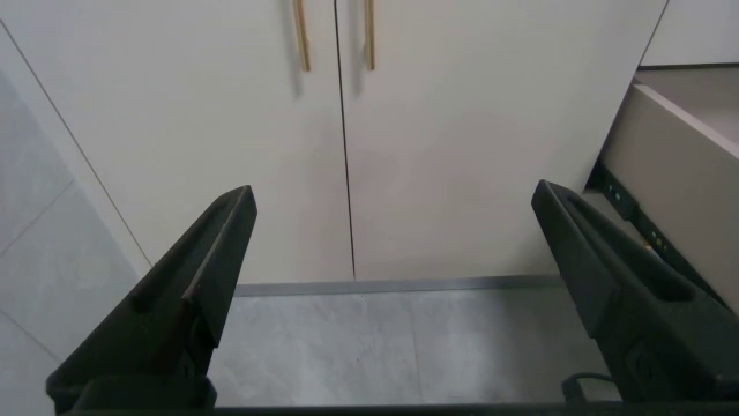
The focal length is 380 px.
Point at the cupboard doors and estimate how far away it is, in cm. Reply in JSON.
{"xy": [463, 138], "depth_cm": 56.0}
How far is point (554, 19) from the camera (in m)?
0.455
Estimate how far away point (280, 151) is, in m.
0.567
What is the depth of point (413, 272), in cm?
76.1
